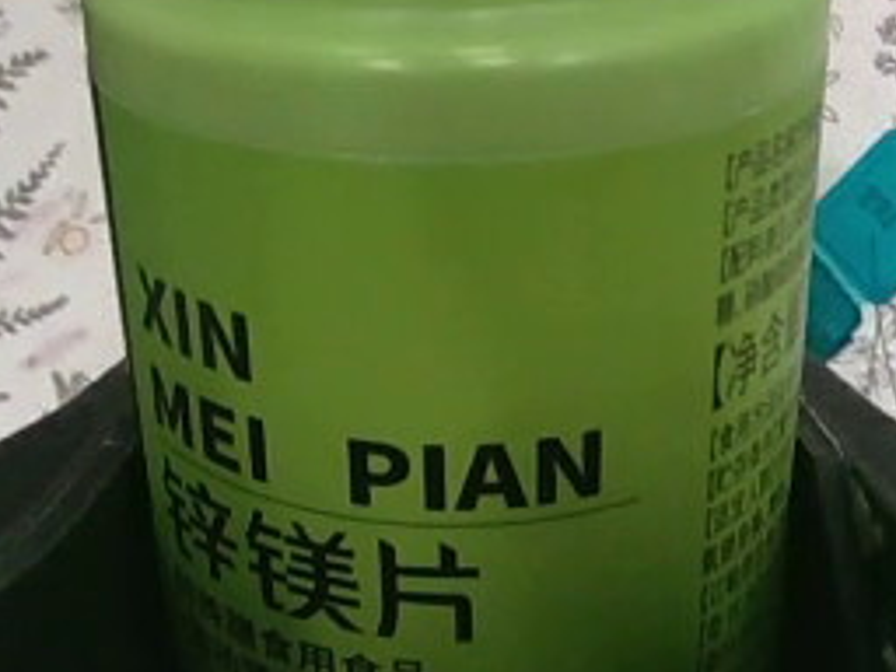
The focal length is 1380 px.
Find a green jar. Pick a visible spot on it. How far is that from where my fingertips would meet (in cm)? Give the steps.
Where the fingertips would meet: pixel (478, 336), depth ~ 14.9 cm
Green jar: pixel (456, 22), depth ~ 7.1 cm
Forward = object depth - fingertip depth = 7.1 - 14.9 = -7.8 cm
Right of the fingertips ~ 0.0 cm
Down from the fingertips ~ -2.6 cm
Distance = sqrt(forward**2 + right**2 + down**2) = sqrt((-7.8)**2 + 0.0**2 + (-2.6)**2) = 8.2 cm
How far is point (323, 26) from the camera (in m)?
0.07
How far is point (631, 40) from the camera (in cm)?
7.3
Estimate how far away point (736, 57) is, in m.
0.08
